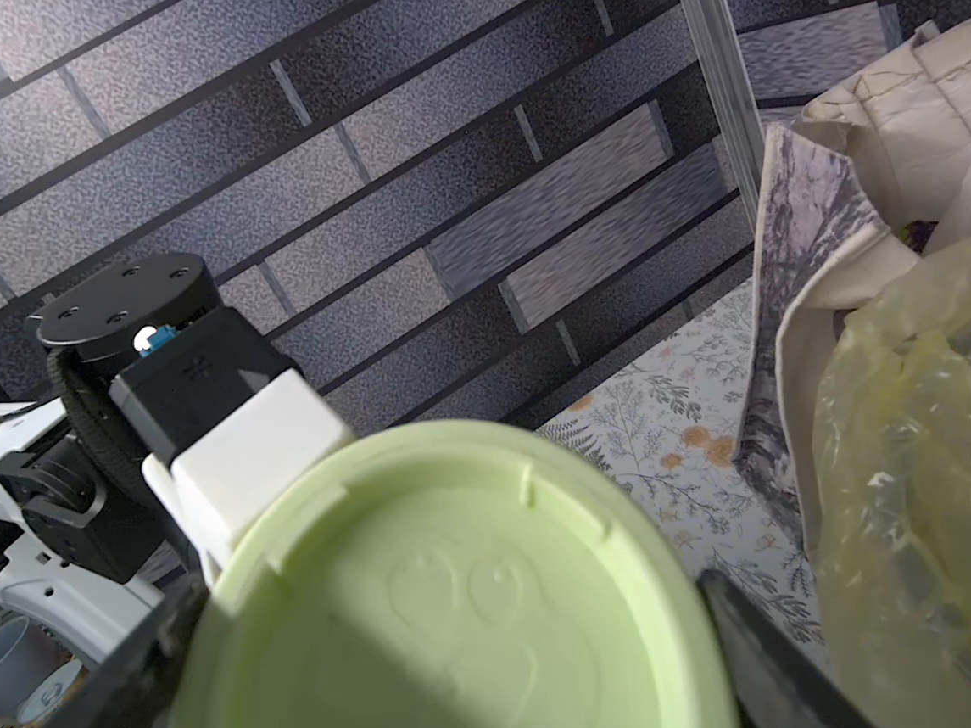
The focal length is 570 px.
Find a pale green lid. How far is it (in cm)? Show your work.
Pixel: (450, 616)
Opposite edges: (209, 603), (702, 603)
Span in the image = 702 − 209 = 493 px
Actual span ≈ 7.2 cm
Distance from the camera = focal length × actual span ÷ span in the image = 570 × 7.2 ÷ 493 = 8.3 cm
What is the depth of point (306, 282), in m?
0.680
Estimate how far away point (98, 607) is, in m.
0.389
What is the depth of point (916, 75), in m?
0.498
